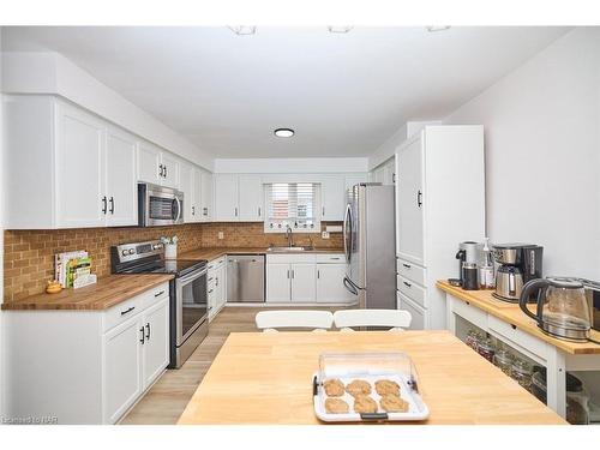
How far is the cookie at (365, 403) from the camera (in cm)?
84.1
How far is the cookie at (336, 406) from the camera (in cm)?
83.5
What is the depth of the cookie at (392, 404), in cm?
83.3
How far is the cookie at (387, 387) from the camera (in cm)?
91.8
